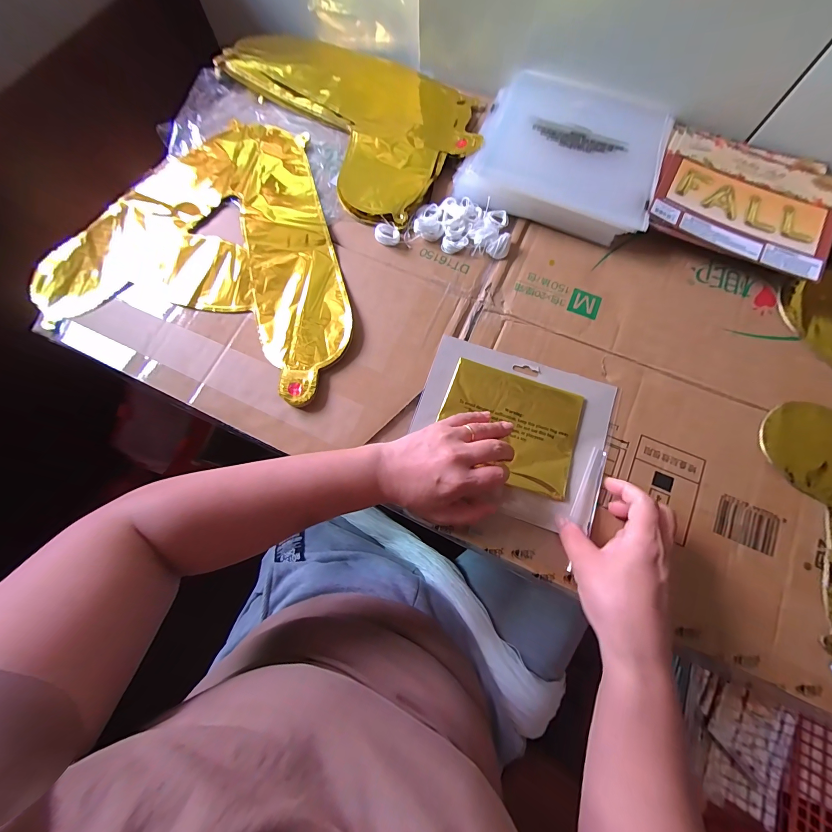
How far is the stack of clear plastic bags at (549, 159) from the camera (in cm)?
44.7
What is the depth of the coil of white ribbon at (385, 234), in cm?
42.5
